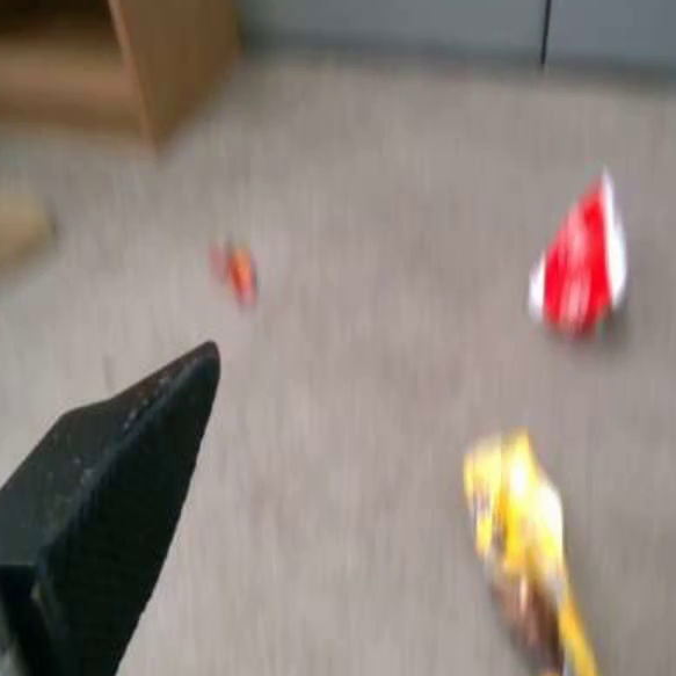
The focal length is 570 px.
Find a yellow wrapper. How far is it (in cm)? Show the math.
Position in the image: (533, 573)
Edge pixels: (495, 591), (569, 574)
Size in pixels = √((569 − 495)² + (591 − 574)²) = 76 px
Actual size ≈ 5.5 cm
Depth = focal length × actual size ÷ size in pixels = 570 × 5.5 ÷ 76 = 41.2 cm
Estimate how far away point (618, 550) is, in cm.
45.0
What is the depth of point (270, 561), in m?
0.446
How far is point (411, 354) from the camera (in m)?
0.582
